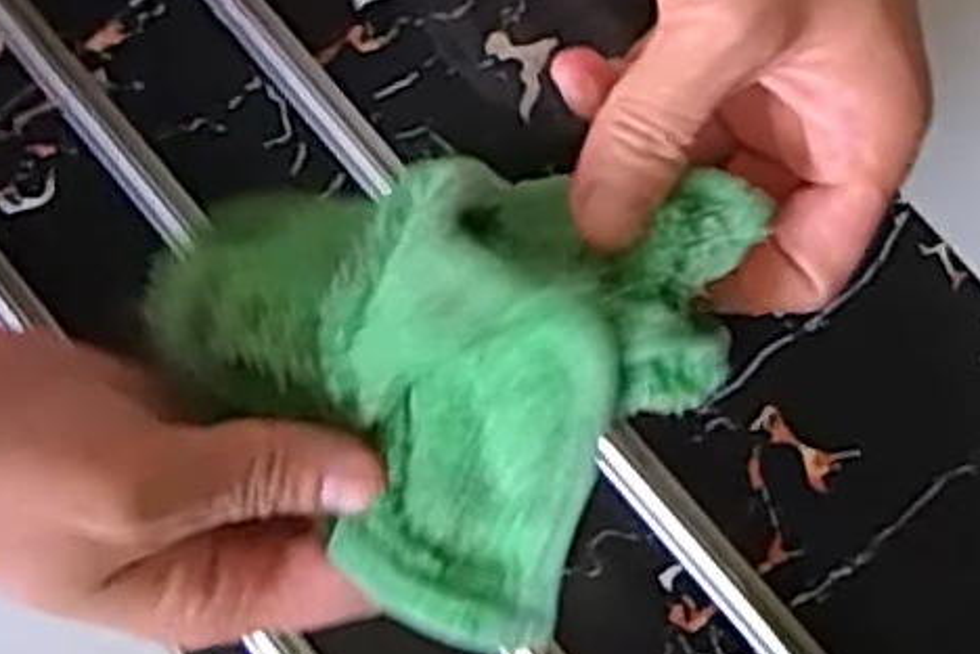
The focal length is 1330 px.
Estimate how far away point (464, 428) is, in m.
0.247
